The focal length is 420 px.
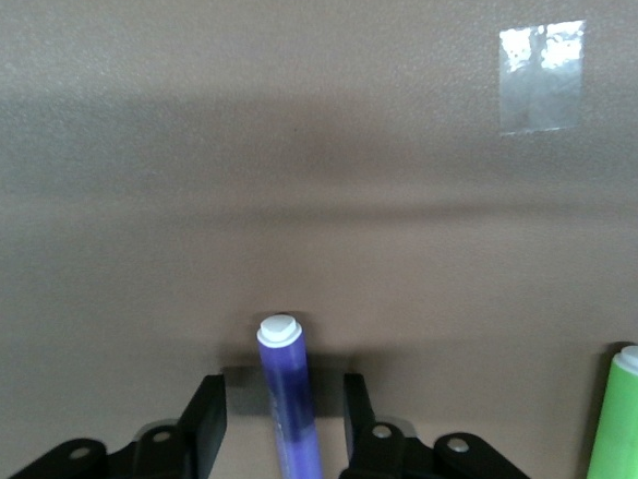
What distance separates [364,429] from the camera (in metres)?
0.119

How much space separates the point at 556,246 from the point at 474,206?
0.031 m

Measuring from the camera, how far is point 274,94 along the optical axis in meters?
0.126

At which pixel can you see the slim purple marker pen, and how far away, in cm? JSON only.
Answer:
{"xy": [291, 407], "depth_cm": 14.8}

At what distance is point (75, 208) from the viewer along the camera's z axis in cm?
13.7

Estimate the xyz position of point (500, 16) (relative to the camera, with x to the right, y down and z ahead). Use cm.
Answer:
(5.1, -6.3, 11.9)

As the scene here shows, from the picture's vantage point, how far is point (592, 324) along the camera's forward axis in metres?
0.148

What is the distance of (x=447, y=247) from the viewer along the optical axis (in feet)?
0.458

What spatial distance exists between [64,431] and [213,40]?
158 mm

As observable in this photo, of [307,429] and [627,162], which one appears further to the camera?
[307,429]

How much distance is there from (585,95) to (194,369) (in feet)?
0.515

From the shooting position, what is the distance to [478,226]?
137mm

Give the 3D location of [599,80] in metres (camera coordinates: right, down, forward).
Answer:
(0.082, -0.046, 0.123)

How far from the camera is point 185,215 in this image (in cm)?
13.8

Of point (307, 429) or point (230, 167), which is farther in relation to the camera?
point (307, 429)

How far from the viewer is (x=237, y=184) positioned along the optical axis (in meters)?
0.134

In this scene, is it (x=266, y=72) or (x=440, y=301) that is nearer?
(x=266, y=72)
